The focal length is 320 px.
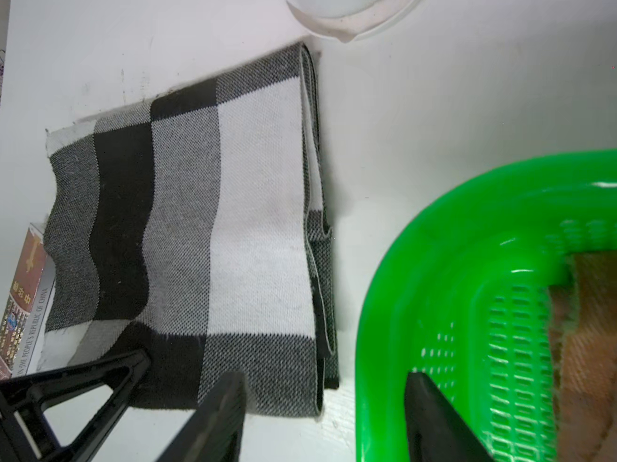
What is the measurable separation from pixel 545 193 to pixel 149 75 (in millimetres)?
333

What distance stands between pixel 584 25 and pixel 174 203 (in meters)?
0.300

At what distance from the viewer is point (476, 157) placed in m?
0.184

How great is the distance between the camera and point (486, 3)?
181 mm

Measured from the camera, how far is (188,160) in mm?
272

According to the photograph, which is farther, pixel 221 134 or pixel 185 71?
pixel 185 71

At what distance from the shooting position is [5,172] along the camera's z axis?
41.9 centimetres

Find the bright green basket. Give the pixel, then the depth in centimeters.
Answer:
(425, 270), 12.4 centimeters

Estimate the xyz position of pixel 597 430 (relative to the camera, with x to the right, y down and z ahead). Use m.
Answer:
(0.132, 0.085, 0.145)

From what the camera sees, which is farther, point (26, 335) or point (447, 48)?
point (26, 335)

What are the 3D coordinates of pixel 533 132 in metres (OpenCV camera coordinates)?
(0.127, -0.052, 0.171)

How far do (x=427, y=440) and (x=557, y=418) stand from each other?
0.127m

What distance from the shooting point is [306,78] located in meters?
0.224

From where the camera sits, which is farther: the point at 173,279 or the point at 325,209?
the point at 173,279

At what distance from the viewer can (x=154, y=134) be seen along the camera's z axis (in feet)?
0.952

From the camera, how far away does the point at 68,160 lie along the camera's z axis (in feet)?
1.129

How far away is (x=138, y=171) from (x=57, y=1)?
0.265 metres

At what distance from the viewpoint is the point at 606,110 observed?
0.515 ft
